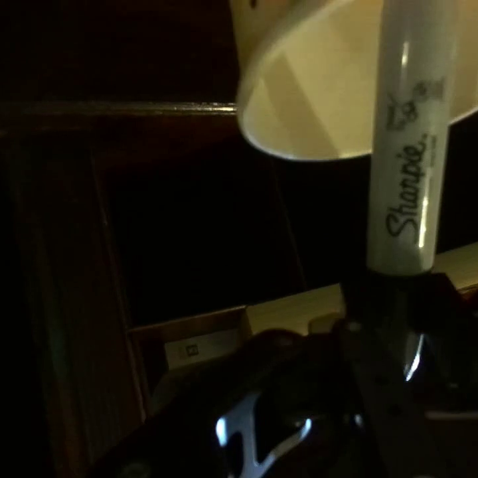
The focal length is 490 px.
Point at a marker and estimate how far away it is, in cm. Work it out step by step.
Location: (410, 153)
Opposite edges: (373, 134), (448, 139)
Apparent size = sqrt((448 - 373)^2 + (139 - 134)^2) = 75 px
Physical size ≈ 2.1 cm
Distance from the camera = focal length * physical size / apparent size = 490 * 2.1 / 75 = 13.7 cm
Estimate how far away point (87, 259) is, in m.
0.290
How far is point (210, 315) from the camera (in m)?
0.308
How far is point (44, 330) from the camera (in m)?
0.274
